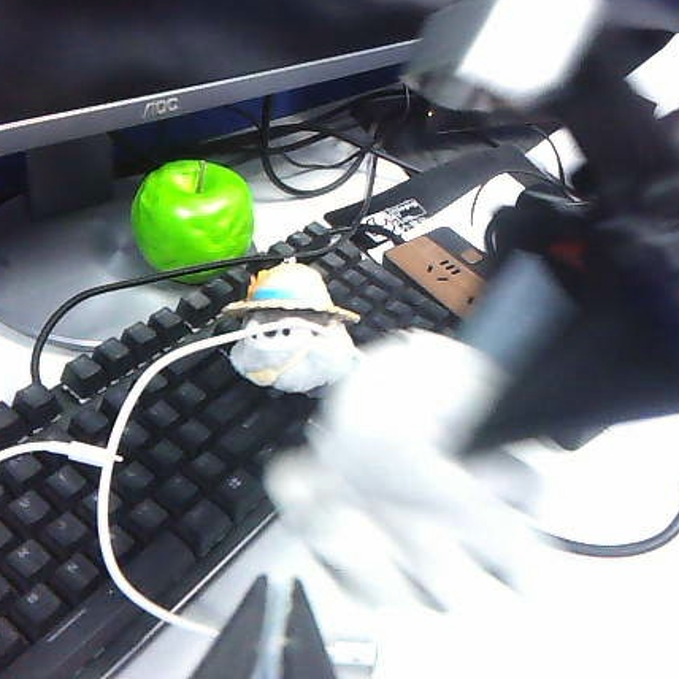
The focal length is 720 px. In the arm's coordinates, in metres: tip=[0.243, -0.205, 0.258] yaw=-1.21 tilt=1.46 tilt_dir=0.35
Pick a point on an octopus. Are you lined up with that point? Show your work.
Octopus: at (397, 471)
Where the gripper would land if it went straight down: below the picture
Gap right in the picture ≈ 0.029 m
Gap up in the picture ≈ 0.079 m
Picture right, in the arm's axes = (cos(yaw), sin(yaw)) = (cos(-1.21), sin(-1.21)) = (0.353, -0.936)
Picture up, in the arm's axes = (-sin(yaw), cos(yaw)) = (0.936, 0.353)
Move = gap right * picture right + gap up * picture up = 0.029 * (0.353, -0.936) + 0.079 * (0.936, 0.353) = (0.084, 0.001) m
Target = tip + move = (0.243, -0.205) + (0.084, 0.001) = (0.327, -0.204) m
Length of the move = sqrt(0.084^2 + 0.001^2) = 0.084 m
Lined up (within 0.02 m)? 0.084 >= 0.02, so no
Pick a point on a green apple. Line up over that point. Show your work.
Green apple: at (192, 216)
Where the gripper would land if it went straight down: below the picture
Gap right in the picture ≈ -0.079 m
Gap up in the picture ≈ 0.346 m
Picture right, in the arm's axes = (cos(yaw), sin(yaw)) = (cos(-1.21), sin(-1.21)) = (0.353, -0.936)
Picture up, in the arm's axes = (-sin(yaw), cos(yaw)) = (0.936, 0.353)
Move = gap right * picture right + gap up * picture up = -0.079 * (0.353, -0.936) + 0.346 * (0.936, 0.353) = (0.296, 0.196) m
Target = tip + move = (0.243, -0.205) + (0.296, 0.196) = (0.539, -0.009) m
Length of the move = sqrt(0.296^2 + 0.196^2) = 0.355 m
Lined up before the move (within 0.02 m)? 0.355 >= 0.02, so no
